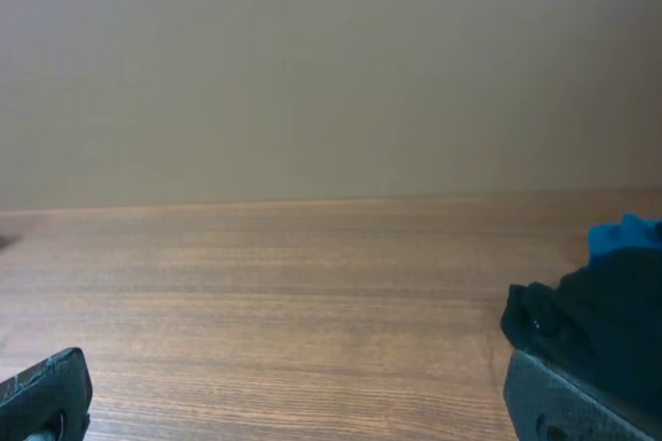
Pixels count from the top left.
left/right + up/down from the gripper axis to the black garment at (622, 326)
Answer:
9.0 inches to the right / 5.3 inches down.
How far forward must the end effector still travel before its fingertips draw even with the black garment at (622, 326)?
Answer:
~7.1 inches.
